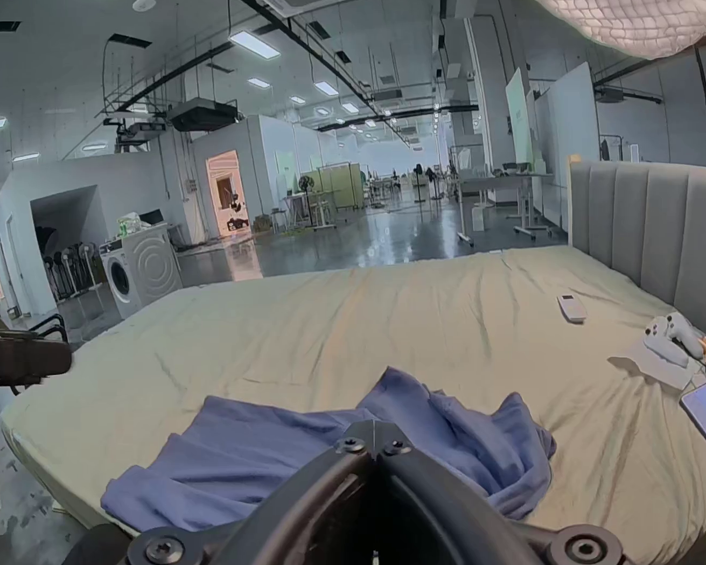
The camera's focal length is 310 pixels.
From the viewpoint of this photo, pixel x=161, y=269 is 2.696m away.
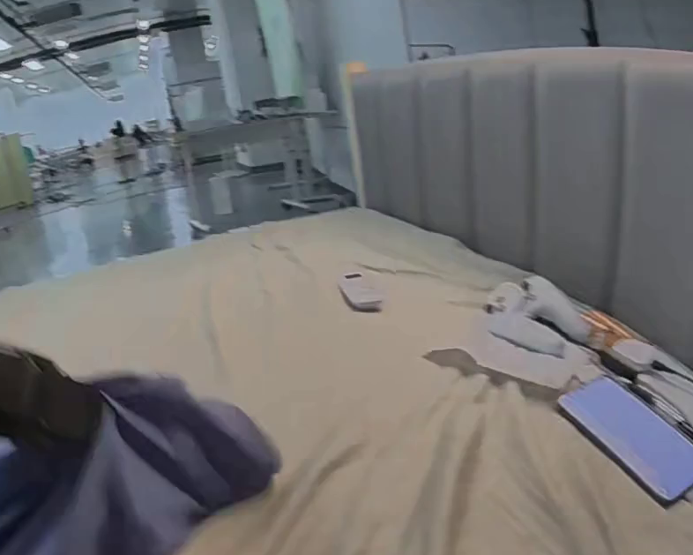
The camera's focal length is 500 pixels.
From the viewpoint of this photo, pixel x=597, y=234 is 0.672m away.
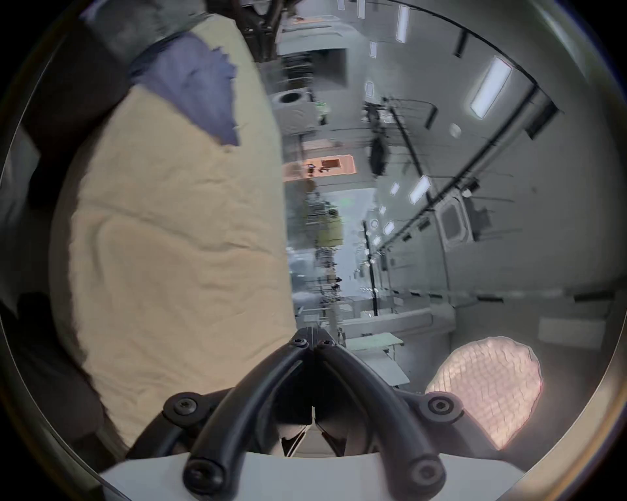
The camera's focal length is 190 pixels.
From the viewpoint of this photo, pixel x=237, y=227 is 0.521m away.
